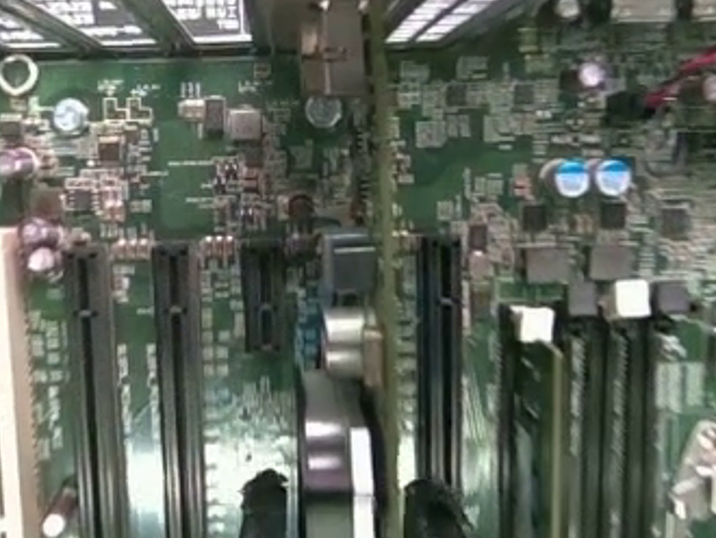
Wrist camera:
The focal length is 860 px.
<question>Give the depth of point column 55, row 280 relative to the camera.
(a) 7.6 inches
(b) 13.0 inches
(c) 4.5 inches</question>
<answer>a</answer>
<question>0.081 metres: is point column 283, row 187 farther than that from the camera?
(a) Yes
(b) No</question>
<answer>a</answer>
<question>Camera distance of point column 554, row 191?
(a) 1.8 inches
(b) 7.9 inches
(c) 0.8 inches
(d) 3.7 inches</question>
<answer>b</answer>
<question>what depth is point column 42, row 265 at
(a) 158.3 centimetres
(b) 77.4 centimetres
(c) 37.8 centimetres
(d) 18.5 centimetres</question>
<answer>d</answer>
